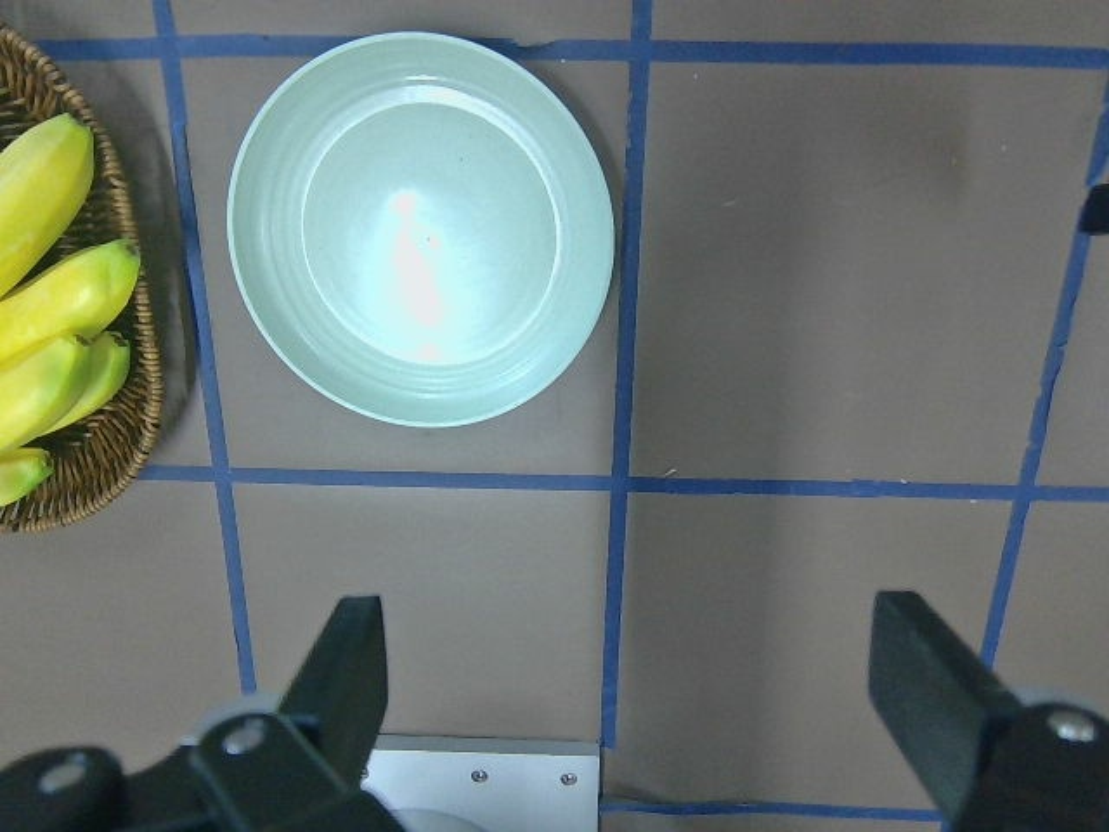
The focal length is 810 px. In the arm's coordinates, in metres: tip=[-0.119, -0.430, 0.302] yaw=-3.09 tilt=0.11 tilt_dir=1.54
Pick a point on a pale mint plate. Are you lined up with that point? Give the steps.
Pale mint plate: pixel (421, 207)
Where the gripper would land: (604, 312)
Gap right in the image ≈ -0.095 m
Gap up in the image ≈ 0.060 m
Image right, in the arm's axes = (cos(yaw), sin(yaw)) = (cos(-3.09), sin(-3.09)) = (-0.999, -0.052)
Image up, in the arm's axes = (-sin(yaw), cos(yaw)) = (0.052, -0.999)
Move = gap right · image right + gap up · image up = -0.095 · (-0.999, -0.052) + 0.060 · (0.052, -0.999) = (0.098, -0.055) m
New position = tip + move = (-0.119, -0.430) + (0.098, -0.055) = (-0.021, -0.485) m
Distance to move = √(0.098² + (-0.055)²) = 0.112 m
Lined up (within 0.02 m)? 0.112 ≥ 0.02, so no
